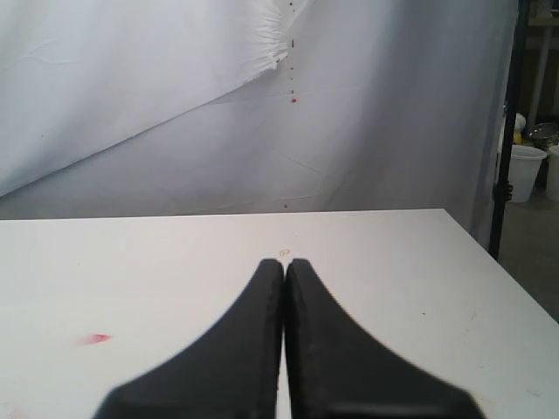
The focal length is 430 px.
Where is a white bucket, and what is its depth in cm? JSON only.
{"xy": [527, 159], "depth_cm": 263.7}
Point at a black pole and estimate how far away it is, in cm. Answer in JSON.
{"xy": [501, 191], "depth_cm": 102.1}
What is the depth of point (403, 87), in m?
0.991
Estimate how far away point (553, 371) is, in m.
0.409
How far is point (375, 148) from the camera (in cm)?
104.3
